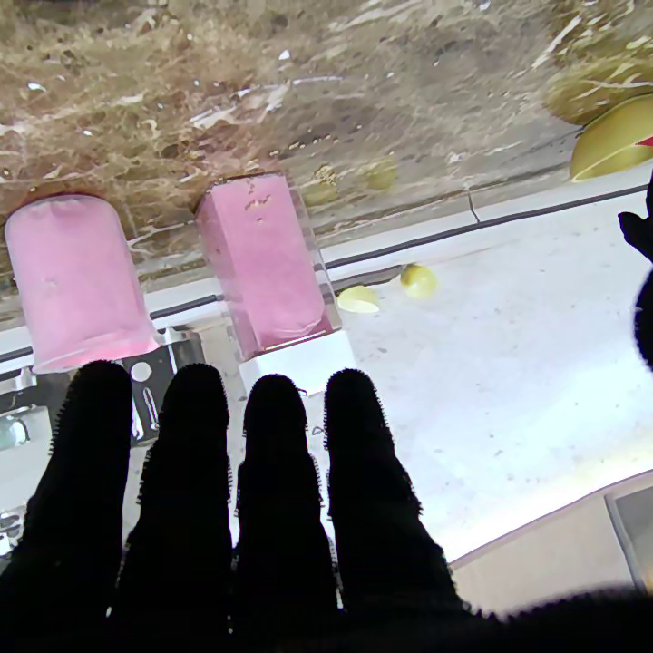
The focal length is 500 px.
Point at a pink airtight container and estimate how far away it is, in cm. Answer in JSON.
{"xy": [85, 314], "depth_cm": 24.1}
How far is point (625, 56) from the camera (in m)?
0.29
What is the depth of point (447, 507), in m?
0.50
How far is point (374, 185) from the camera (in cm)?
38.7
